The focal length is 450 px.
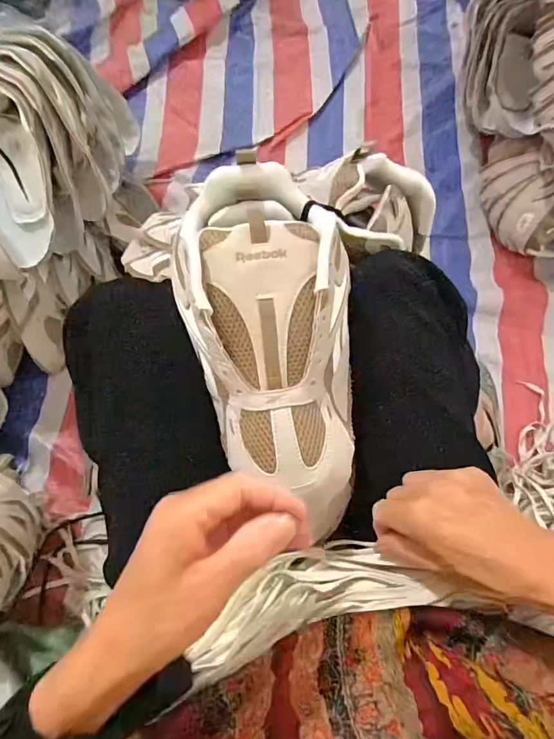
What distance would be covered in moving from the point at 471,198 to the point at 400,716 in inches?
33.33

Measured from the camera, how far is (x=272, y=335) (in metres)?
0.309

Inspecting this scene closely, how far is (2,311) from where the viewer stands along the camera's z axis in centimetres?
66.7

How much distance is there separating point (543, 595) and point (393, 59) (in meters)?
1.047

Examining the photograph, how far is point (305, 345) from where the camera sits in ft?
1.031

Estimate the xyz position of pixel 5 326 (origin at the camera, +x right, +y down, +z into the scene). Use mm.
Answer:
(-412, -65, 677)

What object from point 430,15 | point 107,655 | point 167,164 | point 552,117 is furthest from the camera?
point 430,15

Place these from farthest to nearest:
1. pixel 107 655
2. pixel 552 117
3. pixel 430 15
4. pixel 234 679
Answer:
pixel 430 15, pixel 552 117, pixel 234 679, pixel 107 655

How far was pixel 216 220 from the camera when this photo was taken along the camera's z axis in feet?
1.122

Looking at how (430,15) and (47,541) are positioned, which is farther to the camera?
(430,15)

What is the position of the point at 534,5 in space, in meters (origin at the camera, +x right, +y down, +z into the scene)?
(0.406, -0.572, 0.701)

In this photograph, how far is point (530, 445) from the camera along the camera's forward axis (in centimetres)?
69.9

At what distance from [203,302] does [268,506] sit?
0.142 metres

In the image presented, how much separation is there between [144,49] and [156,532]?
106.9cm

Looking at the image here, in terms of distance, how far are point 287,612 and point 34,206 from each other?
0.624 m

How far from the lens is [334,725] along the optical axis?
26.5 centimetres

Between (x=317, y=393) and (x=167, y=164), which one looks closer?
(x=317, y=393)

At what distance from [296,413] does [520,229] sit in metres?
0.623

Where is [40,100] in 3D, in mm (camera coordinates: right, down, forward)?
(-308, -349, 580)

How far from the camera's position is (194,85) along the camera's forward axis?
94.3cm

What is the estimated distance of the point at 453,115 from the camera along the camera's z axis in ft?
3.006

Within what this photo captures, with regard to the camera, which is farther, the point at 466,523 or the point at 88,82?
the point at 88,82

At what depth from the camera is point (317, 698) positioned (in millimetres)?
277
